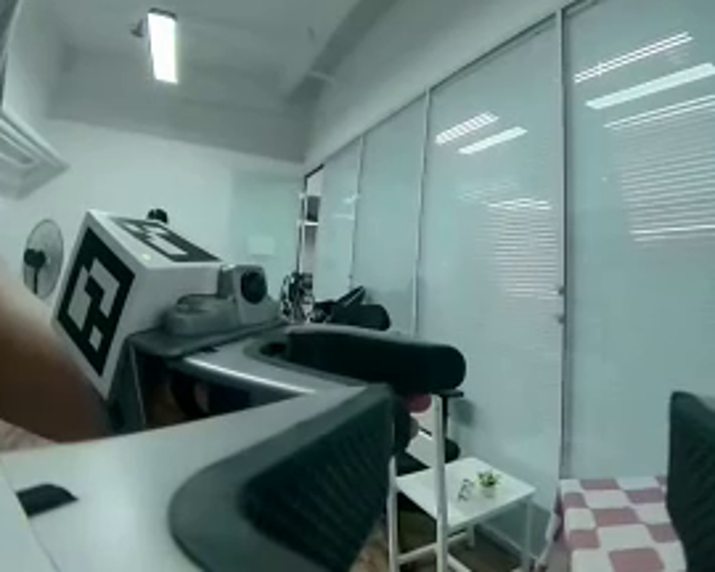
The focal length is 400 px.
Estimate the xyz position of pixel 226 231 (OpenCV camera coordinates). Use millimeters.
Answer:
(-1570, -602, 5007)

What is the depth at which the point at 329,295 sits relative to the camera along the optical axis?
3.958 m

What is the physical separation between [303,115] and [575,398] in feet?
15.807

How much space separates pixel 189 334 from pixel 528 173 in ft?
5.181

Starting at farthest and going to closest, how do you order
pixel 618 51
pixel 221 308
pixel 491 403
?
pixel 491 403
pixel 618 51
pixel 221 308

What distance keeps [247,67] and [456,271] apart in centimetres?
390.6

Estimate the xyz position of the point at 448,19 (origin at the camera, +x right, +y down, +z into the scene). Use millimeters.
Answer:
(451, -1613, 2080)

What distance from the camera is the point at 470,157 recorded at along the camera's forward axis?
1.895 metres

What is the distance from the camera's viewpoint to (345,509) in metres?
0.088

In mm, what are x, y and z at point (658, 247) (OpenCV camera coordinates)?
(869, -85, 951)

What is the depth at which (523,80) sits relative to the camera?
1518 mm

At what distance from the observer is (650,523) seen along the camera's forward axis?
559 millimetres

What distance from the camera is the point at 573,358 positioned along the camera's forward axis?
4.200 feet

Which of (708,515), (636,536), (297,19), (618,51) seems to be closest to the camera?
(708,515)

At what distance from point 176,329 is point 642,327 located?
124.3 centimetres

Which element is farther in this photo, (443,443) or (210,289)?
(443,443)

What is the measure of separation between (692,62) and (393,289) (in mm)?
2138

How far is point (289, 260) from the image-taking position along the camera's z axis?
518.5 centimetres

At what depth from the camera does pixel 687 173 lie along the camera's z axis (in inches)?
33.05

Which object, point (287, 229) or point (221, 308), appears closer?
point (221, 308)

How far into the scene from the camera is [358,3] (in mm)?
3071

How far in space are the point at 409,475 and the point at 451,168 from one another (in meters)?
1.489

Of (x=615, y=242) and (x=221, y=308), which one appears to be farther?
(x=615, y=242)
